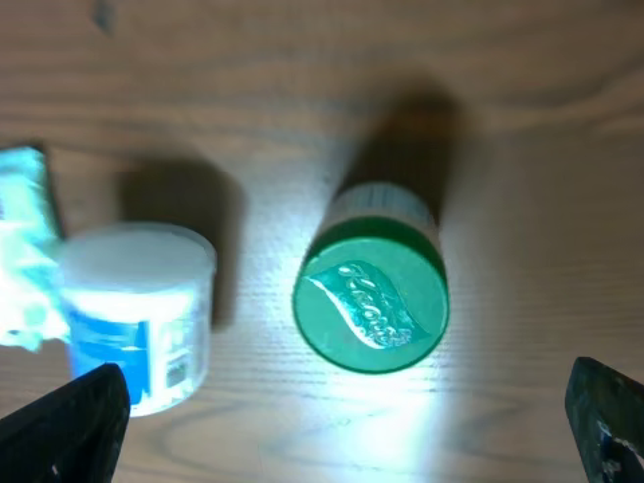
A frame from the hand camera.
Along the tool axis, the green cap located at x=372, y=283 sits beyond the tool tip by 2.9 inches.
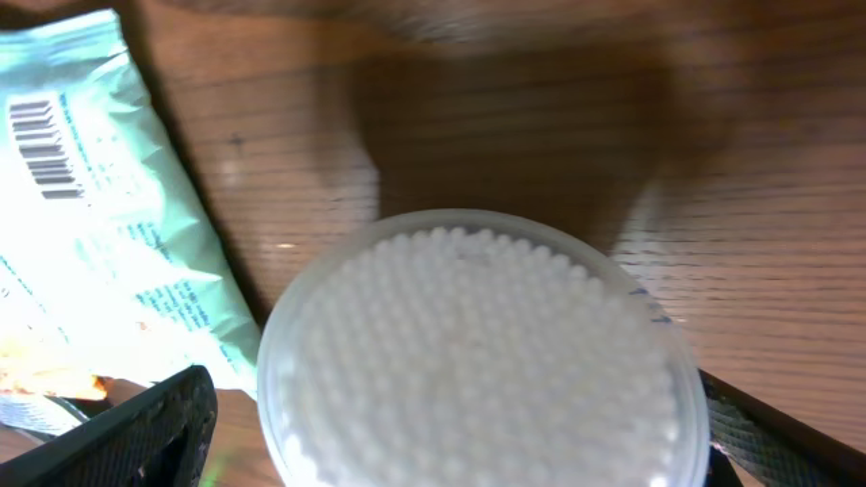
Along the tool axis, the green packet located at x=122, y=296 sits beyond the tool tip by 1.6 inches.
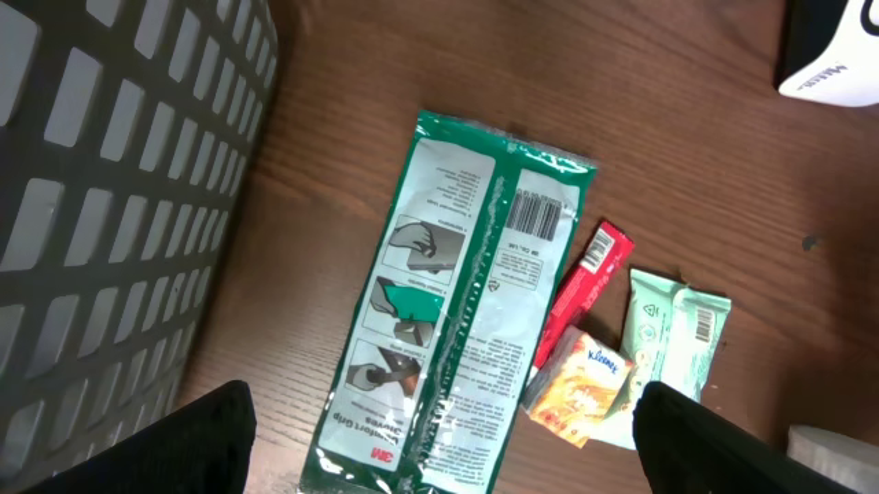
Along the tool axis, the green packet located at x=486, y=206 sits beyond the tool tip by 9.3 inches.
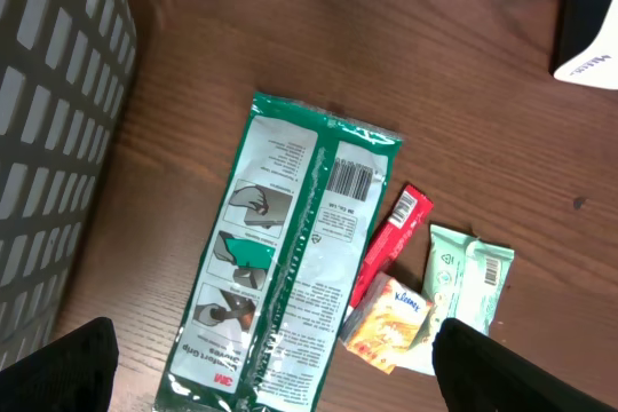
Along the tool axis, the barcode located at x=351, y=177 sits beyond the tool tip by 9.3 inches.
